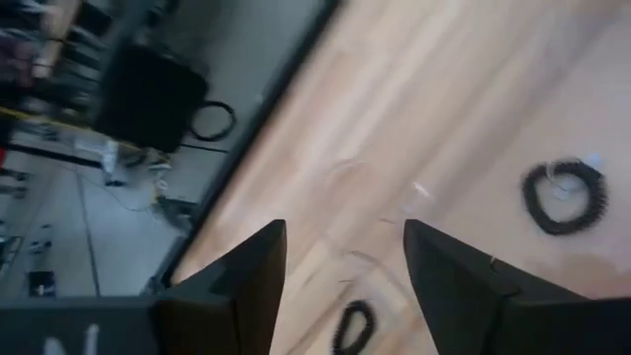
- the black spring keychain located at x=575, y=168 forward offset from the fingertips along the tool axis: 12 centimeters.
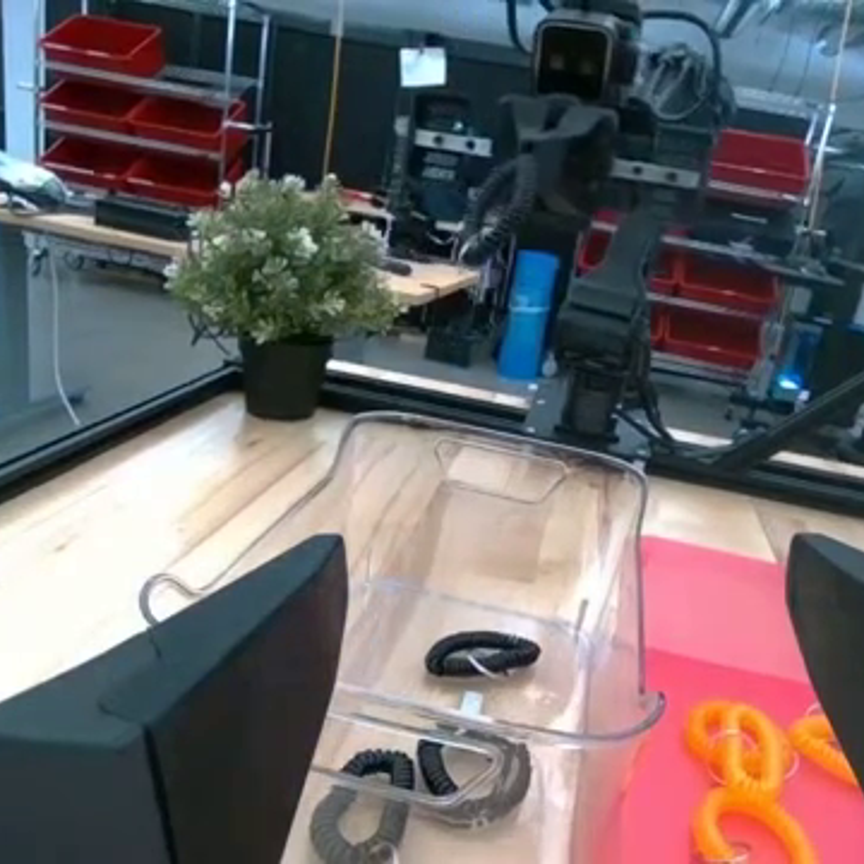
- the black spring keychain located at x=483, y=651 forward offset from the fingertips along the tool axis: 27 centimeters.
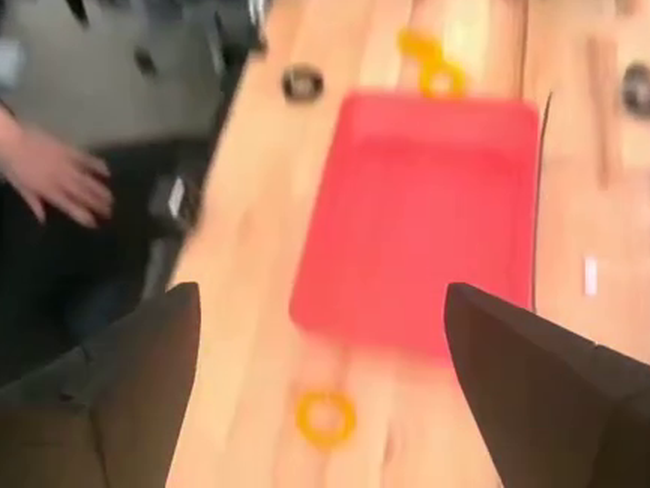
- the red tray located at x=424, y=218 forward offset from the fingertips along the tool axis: 36 centimeters.
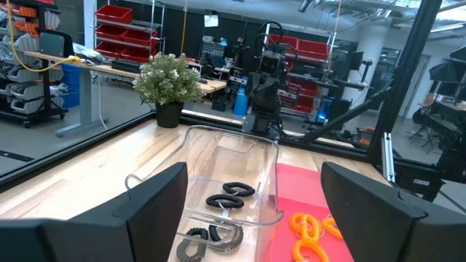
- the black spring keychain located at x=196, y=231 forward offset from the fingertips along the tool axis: 17 centimeters.
